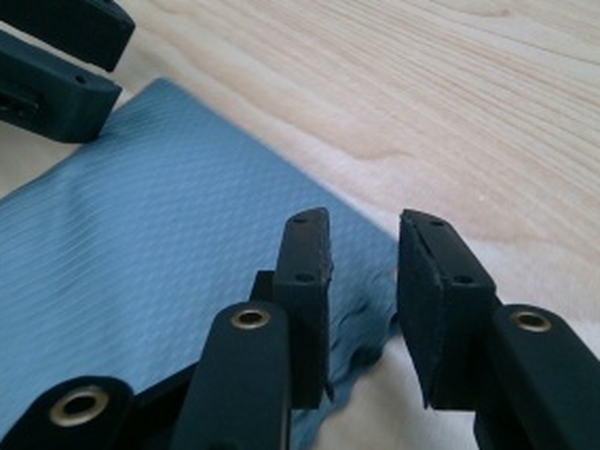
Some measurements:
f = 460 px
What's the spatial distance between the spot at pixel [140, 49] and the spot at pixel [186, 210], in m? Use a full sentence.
The spot at pixel [186, 210] lies at a distance from the spot at pixel [140, 49] of about 0.101 m.
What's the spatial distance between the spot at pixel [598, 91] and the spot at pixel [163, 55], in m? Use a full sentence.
The spot at pixel [163, 55] lies at a distance from the spot at pixel [598, 91] of about 0.177 m.
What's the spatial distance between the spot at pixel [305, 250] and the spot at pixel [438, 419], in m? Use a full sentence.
The spot at pixel [438, 419] lies at a distance from the spot at pixel [305, 250] of about 0.063 m.
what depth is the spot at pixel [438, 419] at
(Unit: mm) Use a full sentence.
Relative to the camera, the spot at pixel [438, 419] sits at a depth of 112 mm.
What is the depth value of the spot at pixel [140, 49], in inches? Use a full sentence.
Relative to the camera, the spot at pixel [140, 49] sits at a depth of 8.1 in.
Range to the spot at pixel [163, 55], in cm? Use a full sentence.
Relative to the camera, the spot at pixel [163, 55] sits at a depth of 20.3 cm.
